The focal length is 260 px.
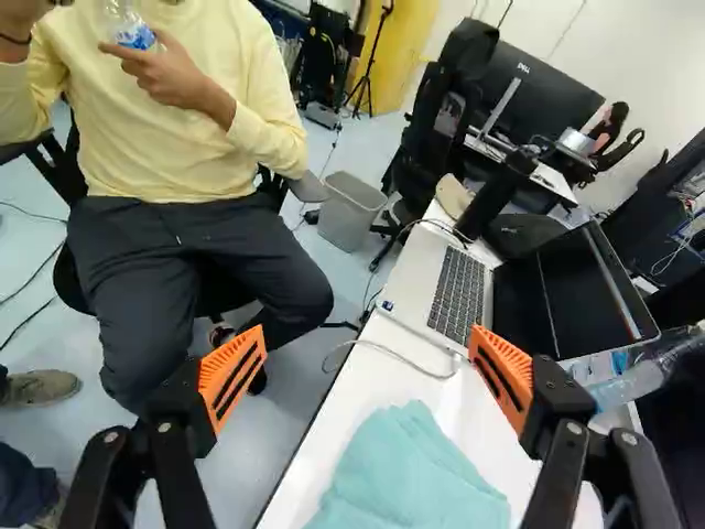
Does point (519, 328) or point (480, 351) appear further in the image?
point (519, 328)

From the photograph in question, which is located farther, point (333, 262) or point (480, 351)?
point (333, 262)

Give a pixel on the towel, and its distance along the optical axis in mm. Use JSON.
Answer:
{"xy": [408, 474], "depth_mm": 286}

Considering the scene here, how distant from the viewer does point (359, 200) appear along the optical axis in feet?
5.303

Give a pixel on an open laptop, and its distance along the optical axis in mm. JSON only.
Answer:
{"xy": [462, 292], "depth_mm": 542}

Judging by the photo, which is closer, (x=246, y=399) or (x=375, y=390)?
(x=375, y=390)

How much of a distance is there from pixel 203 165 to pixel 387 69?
364.2cm

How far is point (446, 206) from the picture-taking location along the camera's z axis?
2.565ft

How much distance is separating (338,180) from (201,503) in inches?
63.83

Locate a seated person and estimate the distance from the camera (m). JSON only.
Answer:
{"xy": [182, 121], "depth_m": 0.505}

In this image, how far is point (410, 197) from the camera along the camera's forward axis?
139.9 centimetres

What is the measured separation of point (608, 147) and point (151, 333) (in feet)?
15.018

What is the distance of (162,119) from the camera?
19.27 inches

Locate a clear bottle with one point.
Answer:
[646,379]

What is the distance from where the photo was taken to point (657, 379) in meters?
0.382

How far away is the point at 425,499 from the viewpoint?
275 millimetres

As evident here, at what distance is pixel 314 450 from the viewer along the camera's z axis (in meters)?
0.290

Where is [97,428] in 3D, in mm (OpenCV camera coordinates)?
(-813, 471, 782)

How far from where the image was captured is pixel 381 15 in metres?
2.887

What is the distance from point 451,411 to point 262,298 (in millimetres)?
487

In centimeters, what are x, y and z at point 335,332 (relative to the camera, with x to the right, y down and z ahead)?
(-13.3, 28.0, 127.8)
